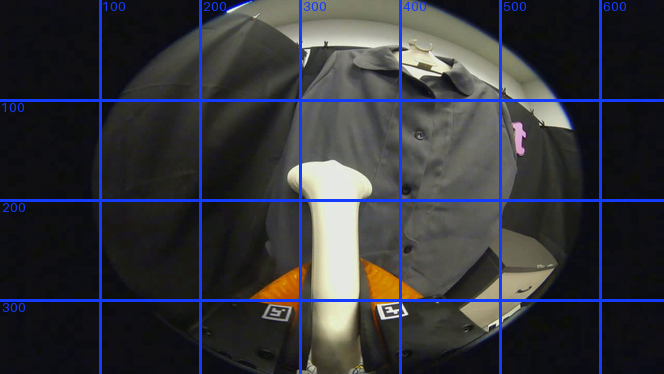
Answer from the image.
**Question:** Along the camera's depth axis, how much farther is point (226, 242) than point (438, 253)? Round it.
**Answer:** ~48 cm

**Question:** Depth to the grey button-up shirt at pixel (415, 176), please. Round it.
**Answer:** ~23 cm

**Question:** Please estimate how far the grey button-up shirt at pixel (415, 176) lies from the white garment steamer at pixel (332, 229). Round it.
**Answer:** ~17 cm

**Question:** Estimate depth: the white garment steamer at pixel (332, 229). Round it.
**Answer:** ~13 cm

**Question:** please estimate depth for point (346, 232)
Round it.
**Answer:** ~13 cm

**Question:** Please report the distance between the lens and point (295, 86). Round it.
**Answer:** ~94 cm

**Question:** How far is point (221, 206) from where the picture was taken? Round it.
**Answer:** ~66 cm

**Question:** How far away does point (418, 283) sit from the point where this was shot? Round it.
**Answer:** ~25 cm

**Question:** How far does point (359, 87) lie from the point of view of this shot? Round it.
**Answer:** ~23 cm

